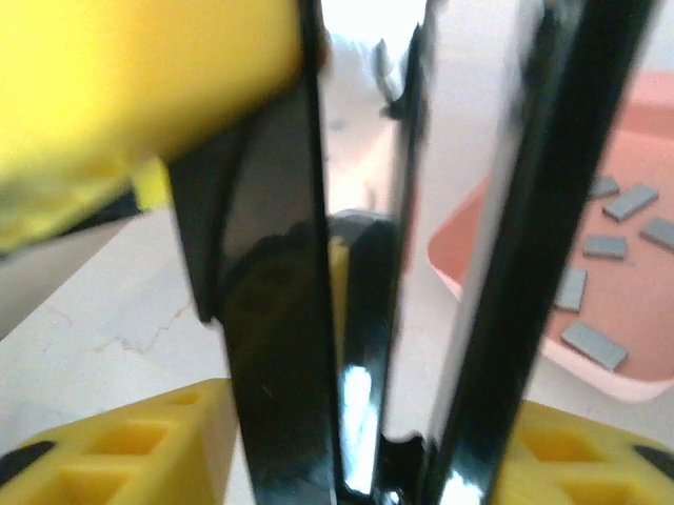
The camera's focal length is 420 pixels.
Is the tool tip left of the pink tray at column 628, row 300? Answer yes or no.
Yes
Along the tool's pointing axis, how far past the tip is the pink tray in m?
0.113
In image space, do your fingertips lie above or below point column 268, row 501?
Above
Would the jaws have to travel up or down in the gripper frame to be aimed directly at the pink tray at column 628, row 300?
down
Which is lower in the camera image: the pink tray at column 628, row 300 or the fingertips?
The fingertips
